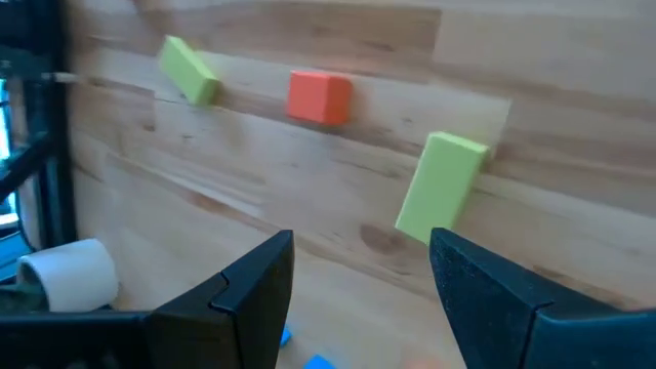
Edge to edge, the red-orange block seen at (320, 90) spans 1.1 inches.
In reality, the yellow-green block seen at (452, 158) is 1.2 inches wide.
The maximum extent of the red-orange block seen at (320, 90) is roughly 1.7 inches.
